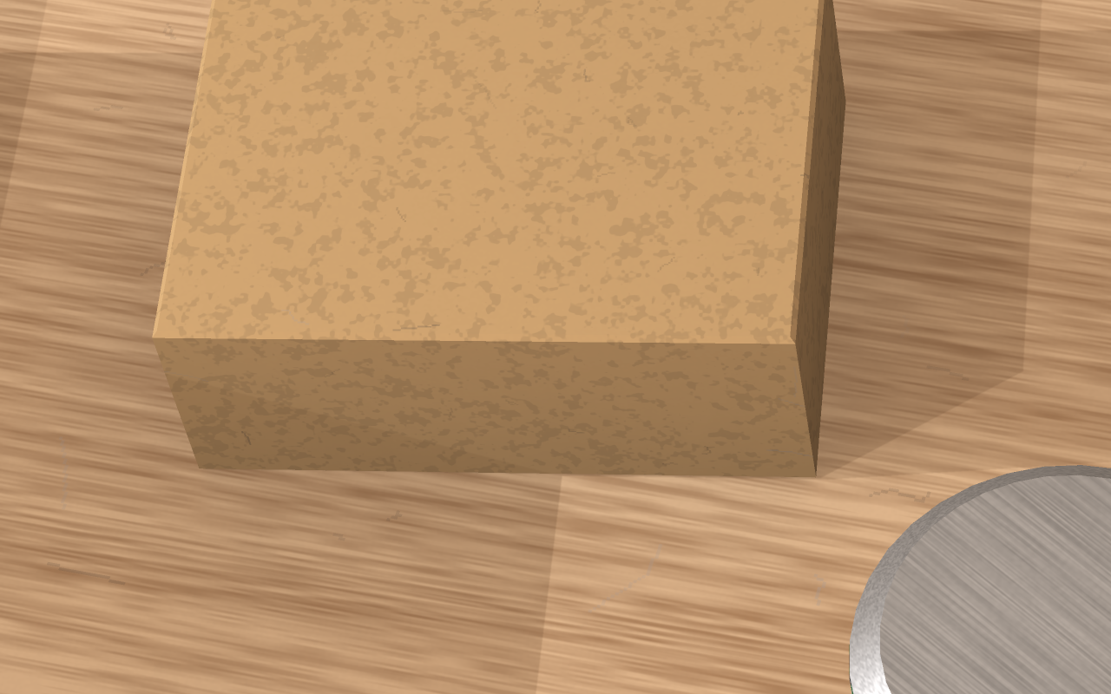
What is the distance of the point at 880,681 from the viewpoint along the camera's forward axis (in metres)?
0.551

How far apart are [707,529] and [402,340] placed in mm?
59

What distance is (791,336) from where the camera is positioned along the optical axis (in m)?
0.695

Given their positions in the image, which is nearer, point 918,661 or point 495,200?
point 918,661

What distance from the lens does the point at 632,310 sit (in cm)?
70.1

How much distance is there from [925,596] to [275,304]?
7.15 inches

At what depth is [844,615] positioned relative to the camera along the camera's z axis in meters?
0.712

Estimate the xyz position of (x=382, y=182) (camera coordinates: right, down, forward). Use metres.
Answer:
(-0.027, -0.026, 0.721)

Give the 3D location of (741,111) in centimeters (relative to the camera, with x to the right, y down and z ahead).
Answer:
(2.9, -3.7, 72.0)

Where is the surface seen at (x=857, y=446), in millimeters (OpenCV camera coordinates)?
(48, 16, 729)

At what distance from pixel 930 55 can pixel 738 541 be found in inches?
3.92

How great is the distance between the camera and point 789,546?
72.0cm

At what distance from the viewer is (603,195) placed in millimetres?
714

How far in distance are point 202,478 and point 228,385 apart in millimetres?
27

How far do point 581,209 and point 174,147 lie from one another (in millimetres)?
97

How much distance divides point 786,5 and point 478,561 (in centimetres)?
10.1

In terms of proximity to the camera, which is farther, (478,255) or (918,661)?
(478,255)

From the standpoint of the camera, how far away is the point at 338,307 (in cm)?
70.9

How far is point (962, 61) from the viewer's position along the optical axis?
2.523 ft

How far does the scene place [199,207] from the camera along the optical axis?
72.3cm
